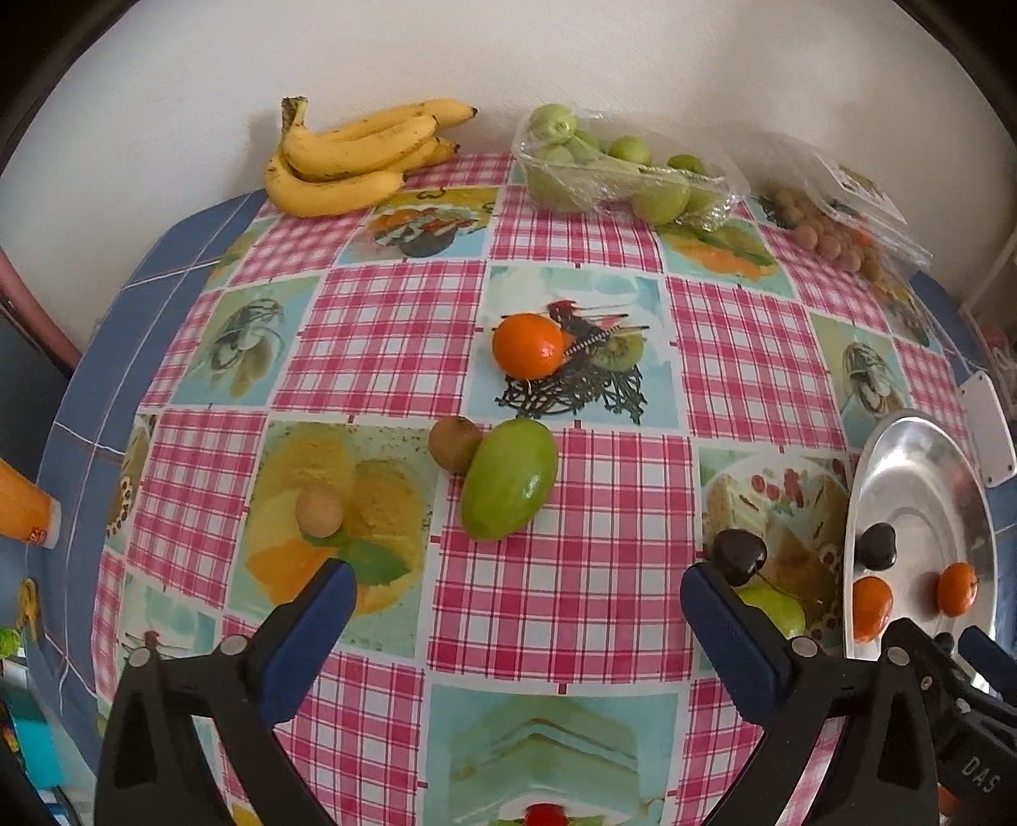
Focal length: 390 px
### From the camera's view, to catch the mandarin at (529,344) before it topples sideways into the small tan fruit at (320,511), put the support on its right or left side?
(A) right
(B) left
B

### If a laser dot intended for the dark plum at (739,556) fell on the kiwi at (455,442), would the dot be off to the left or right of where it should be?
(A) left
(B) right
A

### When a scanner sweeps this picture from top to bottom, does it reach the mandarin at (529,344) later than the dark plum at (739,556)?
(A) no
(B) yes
A

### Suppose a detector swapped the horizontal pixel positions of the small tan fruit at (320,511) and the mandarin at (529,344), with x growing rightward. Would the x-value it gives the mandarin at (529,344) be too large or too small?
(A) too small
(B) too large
A

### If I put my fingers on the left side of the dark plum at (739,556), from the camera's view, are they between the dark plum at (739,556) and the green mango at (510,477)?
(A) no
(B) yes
B

